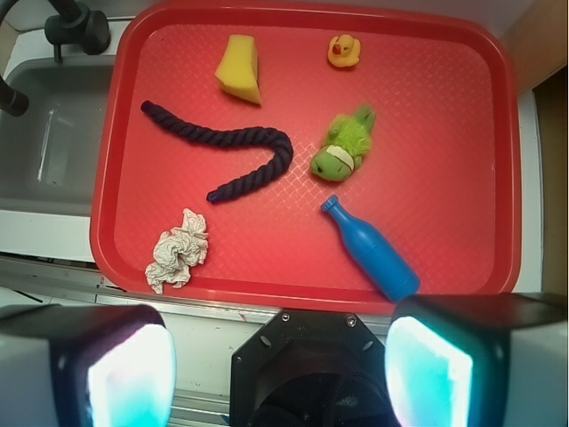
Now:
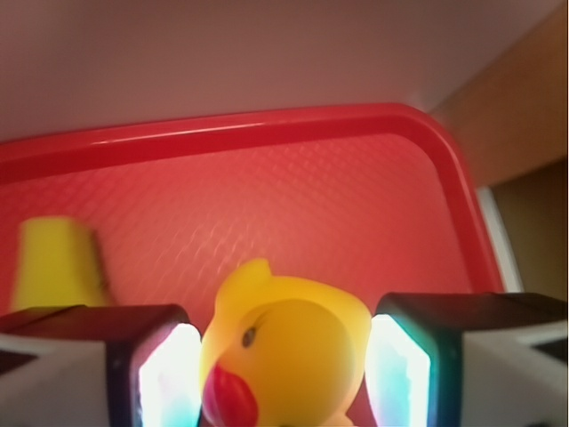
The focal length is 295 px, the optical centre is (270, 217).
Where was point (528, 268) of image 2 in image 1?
[550, 169]
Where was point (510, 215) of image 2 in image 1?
[545, 126]
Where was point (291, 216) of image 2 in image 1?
[369, 77]
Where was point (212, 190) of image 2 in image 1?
[322, 50]
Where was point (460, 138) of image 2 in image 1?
[513, 54]
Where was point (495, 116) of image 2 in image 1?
[536, 35]
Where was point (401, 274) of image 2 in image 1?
[438, 136]
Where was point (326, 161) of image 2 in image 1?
[405, 48]
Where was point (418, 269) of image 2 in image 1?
[453, 137]
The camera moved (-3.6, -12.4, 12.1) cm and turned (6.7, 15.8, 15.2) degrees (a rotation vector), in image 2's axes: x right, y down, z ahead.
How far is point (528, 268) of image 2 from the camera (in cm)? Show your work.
In image 1: (550, 169)
Lens distortion: too large to triangulate
Estimated depth: about 24.0 cm
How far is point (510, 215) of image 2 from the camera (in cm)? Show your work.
In image 1: (545, 126)
Lens distortion: too large to triangulate
Estimated depth: about 24.8 cm
